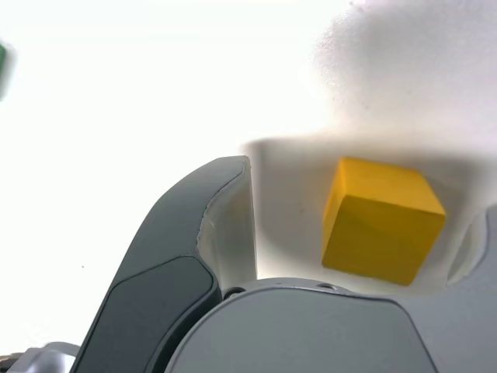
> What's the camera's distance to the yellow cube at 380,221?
I'd say 11.4 cm.
